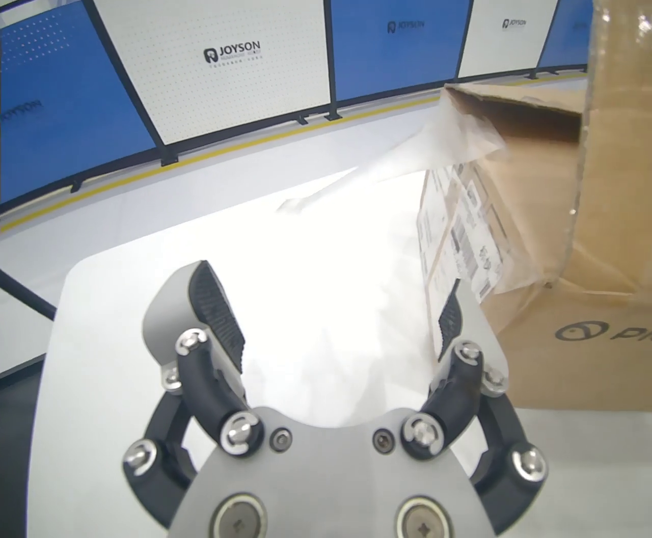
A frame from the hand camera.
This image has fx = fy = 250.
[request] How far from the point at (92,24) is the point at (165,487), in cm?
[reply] It's about 231.3 cm.
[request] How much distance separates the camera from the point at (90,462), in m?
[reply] Approximately 0.183 m.
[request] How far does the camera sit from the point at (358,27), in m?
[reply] Depth: 1.782 m.
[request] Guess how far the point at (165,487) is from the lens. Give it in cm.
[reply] The depth is 5.7 cm.
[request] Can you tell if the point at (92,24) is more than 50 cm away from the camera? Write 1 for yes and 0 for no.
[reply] 1
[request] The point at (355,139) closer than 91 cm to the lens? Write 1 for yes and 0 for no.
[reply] 0
